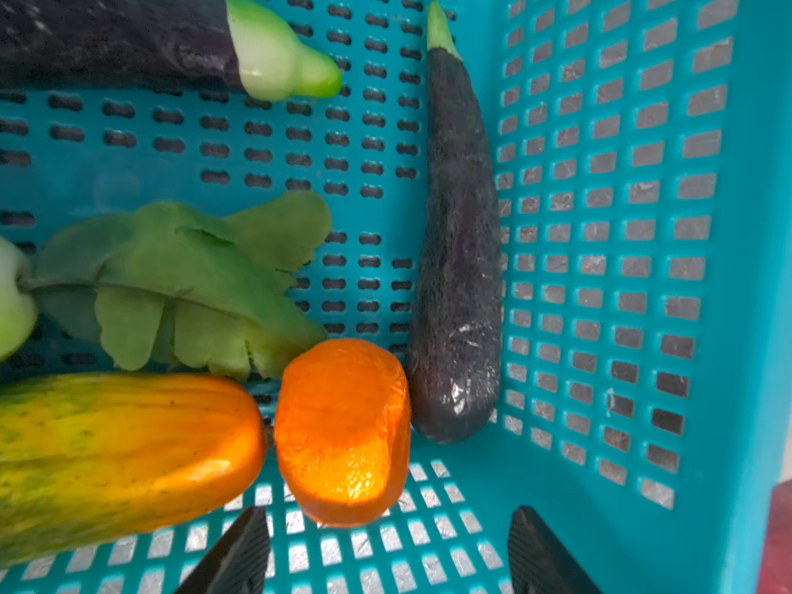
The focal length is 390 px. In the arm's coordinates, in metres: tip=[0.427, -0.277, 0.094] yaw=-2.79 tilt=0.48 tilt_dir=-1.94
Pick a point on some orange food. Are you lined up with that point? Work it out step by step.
Orange food: pixel (340, 432)
Going straight down, the gripper lands at: (357, 485)
Error right in the picture ≈ -0.004 m
Error up in the picture ≈ 0.014 m
Picture right, in the arm's axes = (cos(yaw), sin(yaw)) = (cos(-2.79), sin(-2.79)) = (-0.939, -0.344)
Picture up, in the arm's axes = (-sin(yaw), cos(yaw)) = (0.344, -0.939)
Move = error right × picture right + error up × picture up = -0.004 × (-0.939, -0.344) + 0.014 × (0.344, -0.939) = (0.009, -0.012) m
New position = tip + move = (0.427, -0.277) + (0.009, -0.012) = (0.436, -0.289) m
Distance to move = √(0.009² + (-0.012)²) = 0.015 m
Lined up (within 0.02 m)? 0.015 < 0.02, so yes
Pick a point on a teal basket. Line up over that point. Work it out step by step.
Teal basket: pixel (603, 216)
Going straight down, the gripper lands at: (357, 485)
Error right in the picture ≈ 0.084 m
Error up in the picture ≈ 0.076 m
Picture right, in the arm's axes = (cos(yaw), sin(yaw)) = (cos(-2.79), sin(-2.79)) = (-0.939, -0.344)
Picture up, in the arm's axes = (-sin(yaw), cos(yaw)) = (0.344, -0.939)
Move = error right × picture right + error up × picture up = 0.084 × (-0.939, -0.344) + 0.076 × (0.344, -0.939) = (-0.053, -0.100) m
New position = tip + move = (0.427, -0.277) + (-0.053, -0.100) = (0.374, -0.377) m
Distance to move = √((-0.053)² + (-0.100)²) = 0.113 m
Already lined up (within 0.02 m)? 0.113 ≥ 0.02, so no
